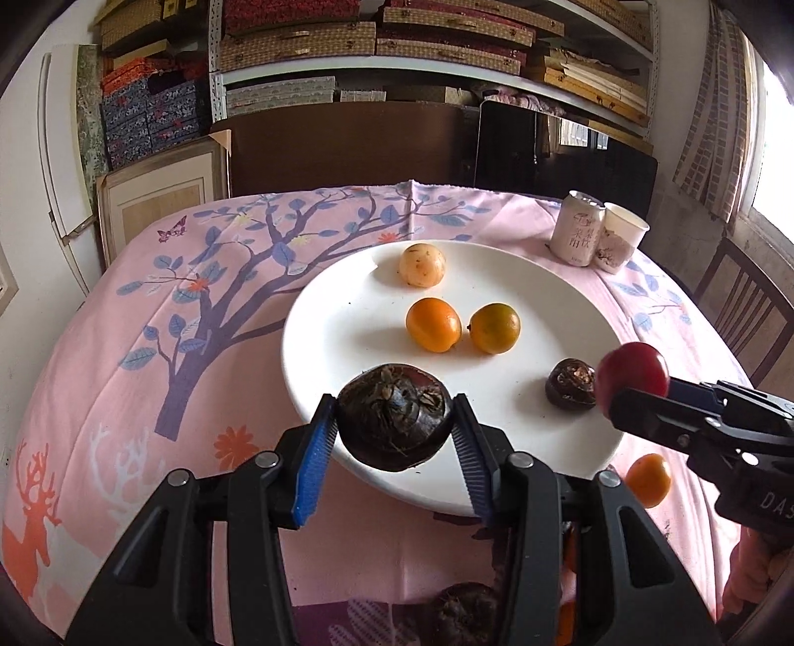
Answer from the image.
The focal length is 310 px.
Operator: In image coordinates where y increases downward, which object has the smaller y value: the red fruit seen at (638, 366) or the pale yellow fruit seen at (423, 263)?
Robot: the pale yellow fruit
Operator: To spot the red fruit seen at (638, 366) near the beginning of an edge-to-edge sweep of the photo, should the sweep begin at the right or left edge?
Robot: right
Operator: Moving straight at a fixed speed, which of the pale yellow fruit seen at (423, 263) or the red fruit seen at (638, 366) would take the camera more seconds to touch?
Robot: the pale yellow fruit
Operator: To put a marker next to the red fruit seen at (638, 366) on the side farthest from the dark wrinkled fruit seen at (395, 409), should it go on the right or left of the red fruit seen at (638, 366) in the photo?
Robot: right
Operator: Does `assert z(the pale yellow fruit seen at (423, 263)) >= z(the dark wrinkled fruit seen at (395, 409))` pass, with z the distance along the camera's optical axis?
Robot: yes
